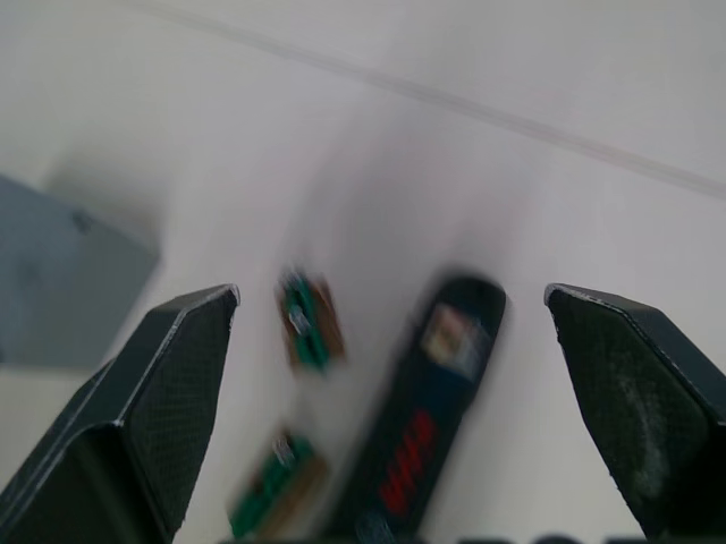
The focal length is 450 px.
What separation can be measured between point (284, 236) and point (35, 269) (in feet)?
0.364

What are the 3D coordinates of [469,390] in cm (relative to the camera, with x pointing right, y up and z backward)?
(4.3, -5.0, -18.0)

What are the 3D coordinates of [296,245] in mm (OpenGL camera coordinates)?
(-35, 12, -236)

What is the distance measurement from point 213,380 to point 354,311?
13.5 cm

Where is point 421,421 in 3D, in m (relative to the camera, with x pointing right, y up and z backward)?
(0.024, -0.062, -0.179)

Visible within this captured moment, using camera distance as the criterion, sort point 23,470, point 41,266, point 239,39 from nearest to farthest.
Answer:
point 23,470, point 41,266, point 239,39

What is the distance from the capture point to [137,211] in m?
0.254

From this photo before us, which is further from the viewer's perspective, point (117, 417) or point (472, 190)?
point (472, 190)

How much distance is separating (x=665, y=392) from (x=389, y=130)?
8.33 inches

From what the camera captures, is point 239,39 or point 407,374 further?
point 239,39

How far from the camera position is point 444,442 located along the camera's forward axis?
0.175 meters

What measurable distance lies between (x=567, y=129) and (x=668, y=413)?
0.207 meters

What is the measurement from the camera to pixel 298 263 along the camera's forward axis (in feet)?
0.761

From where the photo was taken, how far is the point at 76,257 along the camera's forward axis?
0.639 feet

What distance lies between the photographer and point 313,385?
0.694 feet

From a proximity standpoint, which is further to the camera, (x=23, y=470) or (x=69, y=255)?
(x=69, y=255)

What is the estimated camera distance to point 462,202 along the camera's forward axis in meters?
0.230

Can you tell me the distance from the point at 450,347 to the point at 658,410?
123 mm

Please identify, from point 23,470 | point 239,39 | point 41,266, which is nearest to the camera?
point 23,470

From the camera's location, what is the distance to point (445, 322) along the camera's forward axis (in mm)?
193

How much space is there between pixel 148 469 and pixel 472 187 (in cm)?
20.5

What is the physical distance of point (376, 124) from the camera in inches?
9.95

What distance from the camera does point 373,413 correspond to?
19.8 cm
